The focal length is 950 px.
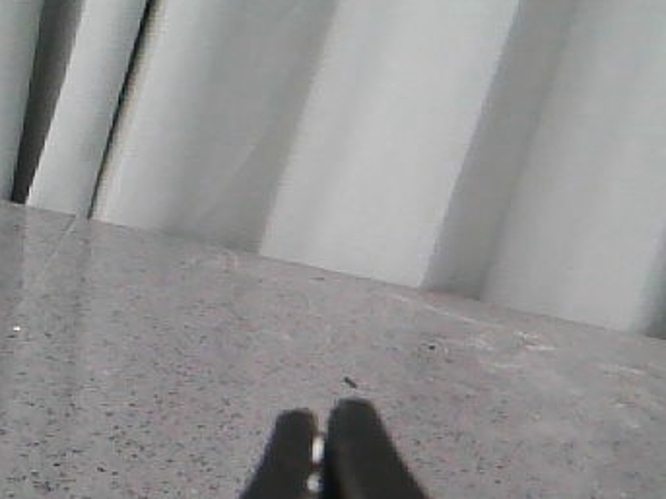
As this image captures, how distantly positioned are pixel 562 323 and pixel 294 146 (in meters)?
0.230

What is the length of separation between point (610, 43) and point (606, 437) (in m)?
0.313

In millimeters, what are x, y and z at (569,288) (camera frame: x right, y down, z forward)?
(180, 29, 734)

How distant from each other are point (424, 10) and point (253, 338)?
27.5 cm

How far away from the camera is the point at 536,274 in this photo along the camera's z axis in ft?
2.421

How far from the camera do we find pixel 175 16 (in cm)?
60.4

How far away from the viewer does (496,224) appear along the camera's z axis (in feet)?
2.373

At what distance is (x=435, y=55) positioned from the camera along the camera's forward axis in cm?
65.2

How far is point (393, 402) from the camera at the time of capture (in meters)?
0.475

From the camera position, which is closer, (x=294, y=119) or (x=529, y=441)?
(x=529, y=441)

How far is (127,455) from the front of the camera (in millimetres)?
360

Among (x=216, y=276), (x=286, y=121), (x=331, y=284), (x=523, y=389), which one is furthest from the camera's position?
(x=286, y=121)

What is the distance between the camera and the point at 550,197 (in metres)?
0.723

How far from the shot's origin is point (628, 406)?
0.557 meters

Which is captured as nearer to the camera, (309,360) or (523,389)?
(309,360)

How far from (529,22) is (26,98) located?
34.0 cm

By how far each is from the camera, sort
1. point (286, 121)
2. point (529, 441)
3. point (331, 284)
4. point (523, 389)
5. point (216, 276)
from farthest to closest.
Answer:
point (286, 121) → point (331, 284) → point (216, 276) → point (523, 389) → point (529, 441)

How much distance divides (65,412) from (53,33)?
0.329 metres

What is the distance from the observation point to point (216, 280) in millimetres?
580

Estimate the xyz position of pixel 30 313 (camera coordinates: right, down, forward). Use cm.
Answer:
(-14.6, 3.1, 46.2)

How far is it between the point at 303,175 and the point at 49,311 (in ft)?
0.874

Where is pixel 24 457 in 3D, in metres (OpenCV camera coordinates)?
(-0.109, 0.073, 0.342)

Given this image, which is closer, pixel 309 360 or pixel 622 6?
pixel 309 360
